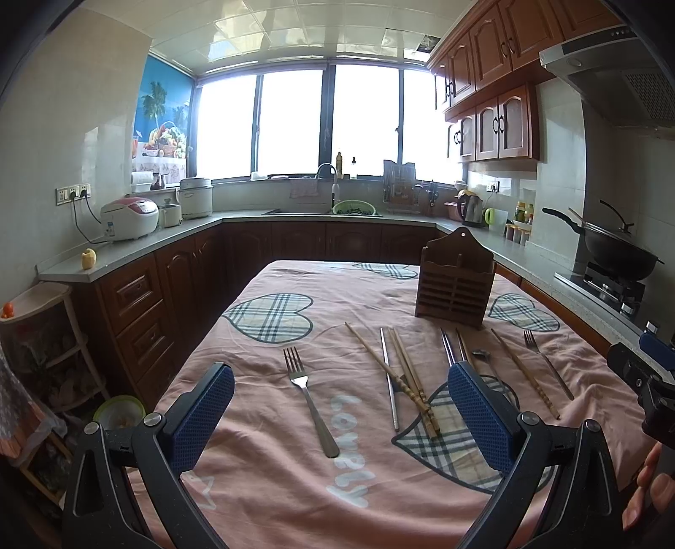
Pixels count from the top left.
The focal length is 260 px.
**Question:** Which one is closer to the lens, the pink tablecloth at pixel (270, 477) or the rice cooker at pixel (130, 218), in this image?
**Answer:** the pink tablecloth

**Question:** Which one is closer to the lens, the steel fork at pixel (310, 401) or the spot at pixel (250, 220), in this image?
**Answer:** the steel fork at pixel (310, 401)

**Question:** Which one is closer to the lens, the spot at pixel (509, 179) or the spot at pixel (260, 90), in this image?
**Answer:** the spot at pixel (509, 179)

